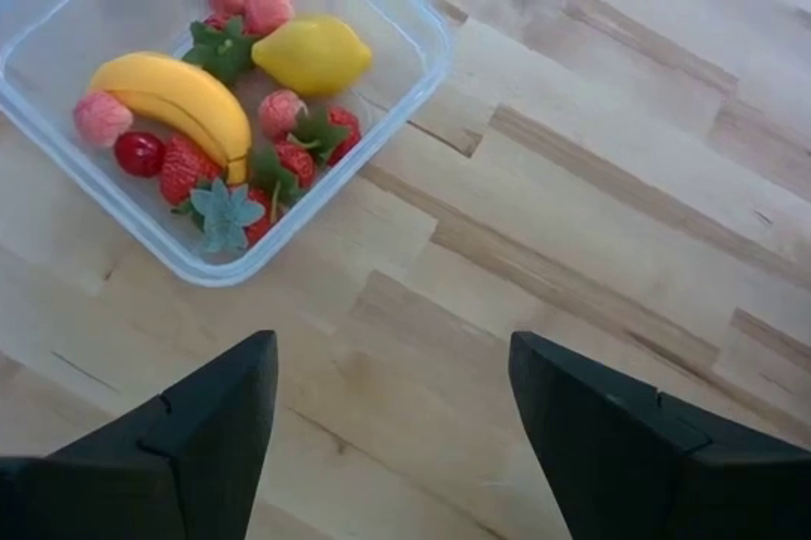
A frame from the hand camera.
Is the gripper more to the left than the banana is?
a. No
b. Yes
a
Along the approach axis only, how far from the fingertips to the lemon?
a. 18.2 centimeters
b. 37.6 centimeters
a
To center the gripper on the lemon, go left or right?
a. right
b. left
b
